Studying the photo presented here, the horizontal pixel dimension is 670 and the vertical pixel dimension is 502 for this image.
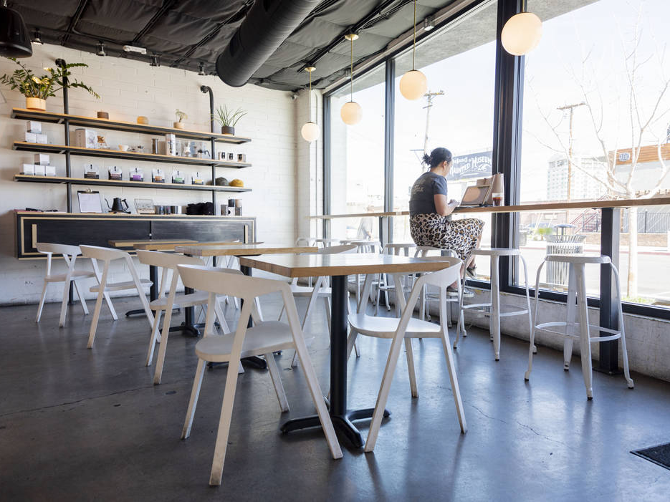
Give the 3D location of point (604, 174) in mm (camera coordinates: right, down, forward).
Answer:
(2104, -598, 3455)

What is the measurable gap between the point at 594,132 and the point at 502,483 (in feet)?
9.80

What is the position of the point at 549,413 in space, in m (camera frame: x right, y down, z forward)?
(1.09, 0.83, 2.25)

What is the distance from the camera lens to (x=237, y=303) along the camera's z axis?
194 inches

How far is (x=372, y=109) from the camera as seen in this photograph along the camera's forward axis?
6208 millimetres

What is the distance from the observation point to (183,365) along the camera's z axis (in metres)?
3.01

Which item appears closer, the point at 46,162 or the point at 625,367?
the point at 625,367

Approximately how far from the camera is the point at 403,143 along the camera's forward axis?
5.60 m

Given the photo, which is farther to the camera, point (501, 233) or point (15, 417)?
point (501, 233)

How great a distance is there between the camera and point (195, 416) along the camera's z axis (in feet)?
7.22

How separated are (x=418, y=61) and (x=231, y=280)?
4706mm

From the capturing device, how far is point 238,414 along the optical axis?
2227 mm

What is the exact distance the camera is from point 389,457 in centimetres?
182

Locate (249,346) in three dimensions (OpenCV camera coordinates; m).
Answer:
(-0.34, 0.38, 1.74)

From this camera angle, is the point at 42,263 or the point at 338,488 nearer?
the point at 338,488

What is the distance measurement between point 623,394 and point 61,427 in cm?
294

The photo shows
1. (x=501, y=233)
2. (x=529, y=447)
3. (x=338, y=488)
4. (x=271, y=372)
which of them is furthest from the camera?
(x=501, y=233)

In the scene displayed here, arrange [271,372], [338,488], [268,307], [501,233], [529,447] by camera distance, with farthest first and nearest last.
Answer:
[268,307] > [501,233] > [271,372] > [529,447] > [338,488]

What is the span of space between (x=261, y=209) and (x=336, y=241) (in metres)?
2.00

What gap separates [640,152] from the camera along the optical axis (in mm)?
3206

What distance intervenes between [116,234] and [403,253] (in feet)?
11.1

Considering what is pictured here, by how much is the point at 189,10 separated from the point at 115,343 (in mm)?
3382

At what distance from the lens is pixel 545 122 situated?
150 inches
